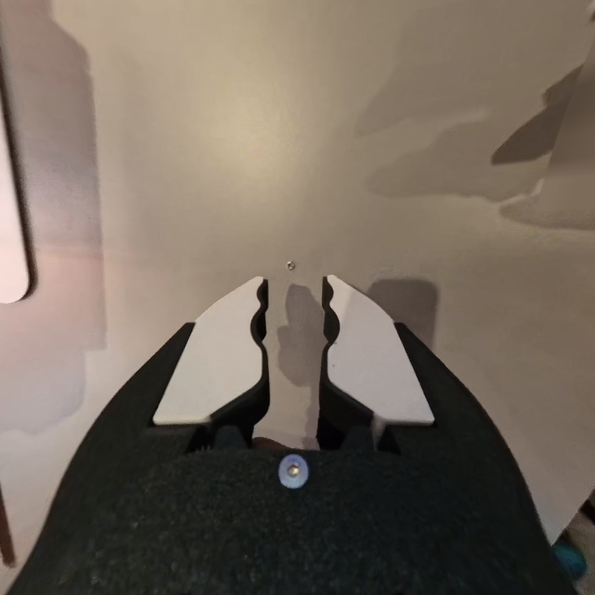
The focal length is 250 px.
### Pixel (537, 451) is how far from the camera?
Estimated at 8.3 in.

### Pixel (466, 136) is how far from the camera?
Estimated at 6.0 in.

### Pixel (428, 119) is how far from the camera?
Estimated at 6.0 in.

